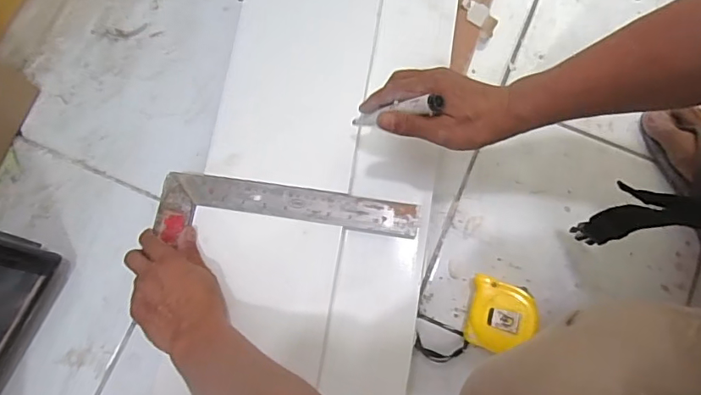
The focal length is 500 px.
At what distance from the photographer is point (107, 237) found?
605 mm

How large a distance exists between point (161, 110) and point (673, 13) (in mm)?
557

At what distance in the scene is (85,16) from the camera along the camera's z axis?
66.3cm

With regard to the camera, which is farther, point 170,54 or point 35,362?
point 170,54

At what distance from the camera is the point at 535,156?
632mm

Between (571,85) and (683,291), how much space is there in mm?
347

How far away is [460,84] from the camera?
1.521 feet

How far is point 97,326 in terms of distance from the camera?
0.581 meters

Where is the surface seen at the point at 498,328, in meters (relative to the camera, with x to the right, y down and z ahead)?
(0.162, 0.144, 0.544)

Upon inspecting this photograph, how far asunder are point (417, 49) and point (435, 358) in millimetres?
373

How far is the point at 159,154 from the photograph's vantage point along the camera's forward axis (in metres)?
0.628

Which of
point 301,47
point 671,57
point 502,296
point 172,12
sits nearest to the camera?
point 671,57

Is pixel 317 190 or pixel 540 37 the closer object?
pixel 317 190

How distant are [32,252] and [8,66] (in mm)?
270

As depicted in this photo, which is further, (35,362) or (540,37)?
(540,37)

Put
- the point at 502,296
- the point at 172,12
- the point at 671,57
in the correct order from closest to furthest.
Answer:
1. the point at 671,57
2. the point at 502,296
3. the point at 172,12

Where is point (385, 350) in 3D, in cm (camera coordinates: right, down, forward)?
(3.9, 16.8, 54.3)

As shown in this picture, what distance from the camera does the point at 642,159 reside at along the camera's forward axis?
624mm

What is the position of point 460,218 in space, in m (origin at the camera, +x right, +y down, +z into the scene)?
(0.135, 0.026, 0.611)

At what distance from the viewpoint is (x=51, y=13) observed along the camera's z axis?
0.666 m

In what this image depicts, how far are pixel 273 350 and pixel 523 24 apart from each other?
0.528m

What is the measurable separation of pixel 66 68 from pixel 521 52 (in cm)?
60.2

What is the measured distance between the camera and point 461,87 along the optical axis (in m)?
0.461
